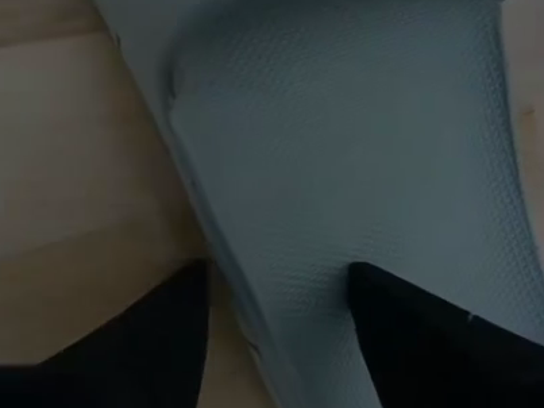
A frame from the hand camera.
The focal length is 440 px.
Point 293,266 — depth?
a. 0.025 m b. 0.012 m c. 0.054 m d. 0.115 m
d
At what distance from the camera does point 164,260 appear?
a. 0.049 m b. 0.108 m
b
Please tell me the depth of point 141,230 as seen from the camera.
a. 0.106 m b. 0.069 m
a
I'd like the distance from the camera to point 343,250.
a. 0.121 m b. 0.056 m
a
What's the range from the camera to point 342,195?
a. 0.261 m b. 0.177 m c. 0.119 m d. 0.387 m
c
